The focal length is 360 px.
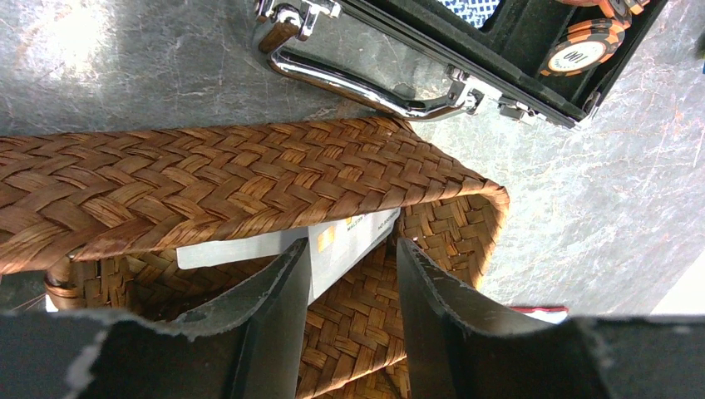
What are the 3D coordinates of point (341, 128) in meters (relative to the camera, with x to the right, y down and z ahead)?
(-0.008, -0.034, 0.168)

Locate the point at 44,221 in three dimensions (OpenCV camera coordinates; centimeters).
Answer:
(-7.5, 0.5, 8.6)

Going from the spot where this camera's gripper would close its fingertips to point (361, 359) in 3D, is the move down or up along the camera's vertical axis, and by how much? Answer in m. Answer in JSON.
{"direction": "down", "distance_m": 0.056}

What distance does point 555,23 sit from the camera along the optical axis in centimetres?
18.5

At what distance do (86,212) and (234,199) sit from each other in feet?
0.120

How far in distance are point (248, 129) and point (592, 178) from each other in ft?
1.054

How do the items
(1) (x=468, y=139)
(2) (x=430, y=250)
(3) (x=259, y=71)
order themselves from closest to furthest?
(3) (x=259, y=71), (2) (x=430, y=250), (1) (x=468, y=139)

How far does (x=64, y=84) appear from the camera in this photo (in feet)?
0.411

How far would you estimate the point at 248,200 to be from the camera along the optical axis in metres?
0.110

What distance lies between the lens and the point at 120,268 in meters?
0.152

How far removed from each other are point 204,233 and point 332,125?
0.092 metres

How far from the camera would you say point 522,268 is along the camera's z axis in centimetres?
36.1

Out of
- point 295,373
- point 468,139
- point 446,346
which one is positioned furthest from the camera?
point 468,139

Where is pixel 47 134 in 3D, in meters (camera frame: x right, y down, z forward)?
(-0.113, -0.024, 0.130)

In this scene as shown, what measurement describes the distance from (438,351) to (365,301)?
0.129 metres

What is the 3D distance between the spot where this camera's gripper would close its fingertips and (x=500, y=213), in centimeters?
6.2

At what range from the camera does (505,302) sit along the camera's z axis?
384 millimetres

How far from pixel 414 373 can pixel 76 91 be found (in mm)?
150

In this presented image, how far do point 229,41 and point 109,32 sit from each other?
40 millimetres

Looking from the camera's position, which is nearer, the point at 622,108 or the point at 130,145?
the point at 130,145

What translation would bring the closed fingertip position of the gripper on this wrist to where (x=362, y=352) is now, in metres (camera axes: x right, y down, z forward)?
(0.004, 0.054, 0.023)

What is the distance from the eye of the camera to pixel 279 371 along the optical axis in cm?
8.8

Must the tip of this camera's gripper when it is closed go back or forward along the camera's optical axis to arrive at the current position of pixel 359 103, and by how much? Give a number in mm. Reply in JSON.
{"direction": "forward", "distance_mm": 34}

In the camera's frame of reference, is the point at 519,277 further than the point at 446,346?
Yes

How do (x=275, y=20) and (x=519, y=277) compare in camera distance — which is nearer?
(x=275, y=20)

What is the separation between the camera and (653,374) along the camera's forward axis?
3.0cm

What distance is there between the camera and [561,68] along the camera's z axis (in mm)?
209
